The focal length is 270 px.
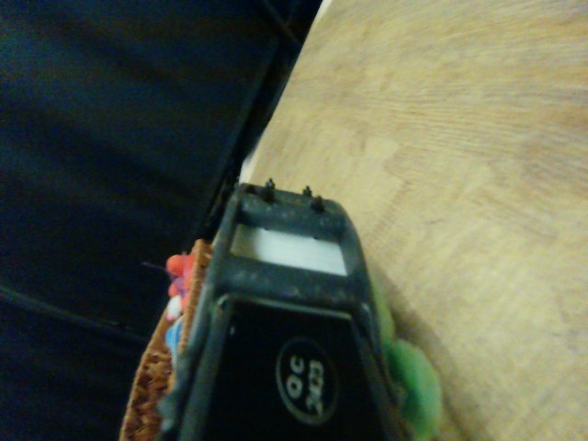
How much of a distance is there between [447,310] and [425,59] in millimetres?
170

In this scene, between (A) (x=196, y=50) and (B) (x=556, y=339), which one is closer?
(B) (x=556, y=339)

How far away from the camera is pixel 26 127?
471 millimetres

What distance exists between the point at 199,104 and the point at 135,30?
14.9 centimetres

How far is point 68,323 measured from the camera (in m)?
0.564

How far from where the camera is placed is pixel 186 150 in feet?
1.813

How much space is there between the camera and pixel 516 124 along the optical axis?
121mm

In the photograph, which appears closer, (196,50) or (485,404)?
(485,404)

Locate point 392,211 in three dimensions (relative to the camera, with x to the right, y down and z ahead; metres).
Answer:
(0.078, 0.003, 0.168)

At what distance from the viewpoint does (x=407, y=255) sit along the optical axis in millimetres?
147

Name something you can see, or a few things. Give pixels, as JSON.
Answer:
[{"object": "green toy", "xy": [409, 377]}]

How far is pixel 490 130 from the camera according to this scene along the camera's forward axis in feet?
0.432

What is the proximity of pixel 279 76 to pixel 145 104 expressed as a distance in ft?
0.850

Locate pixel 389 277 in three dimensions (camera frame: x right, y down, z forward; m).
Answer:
(0.068, 0.039, 0.153)

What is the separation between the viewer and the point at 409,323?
0.438 ft

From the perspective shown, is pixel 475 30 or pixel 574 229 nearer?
pixel 574 229

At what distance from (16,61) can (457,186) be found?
60.6 cm

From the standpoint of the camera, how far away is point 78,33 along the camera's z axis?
0.451m
